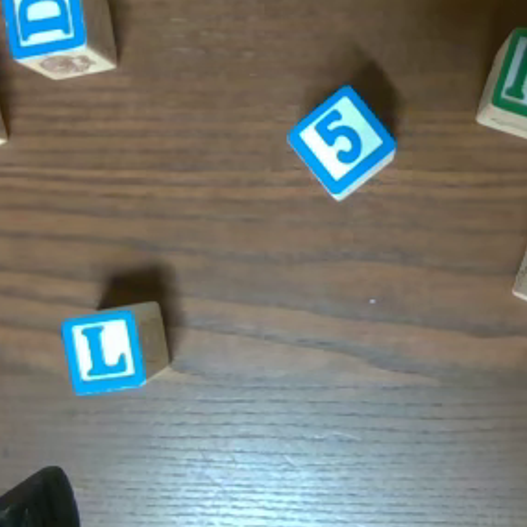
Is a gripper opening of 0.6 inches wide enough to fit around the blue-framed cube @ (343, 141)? no
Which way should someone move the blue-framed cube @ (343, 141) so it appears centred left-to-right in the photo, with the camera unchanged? left
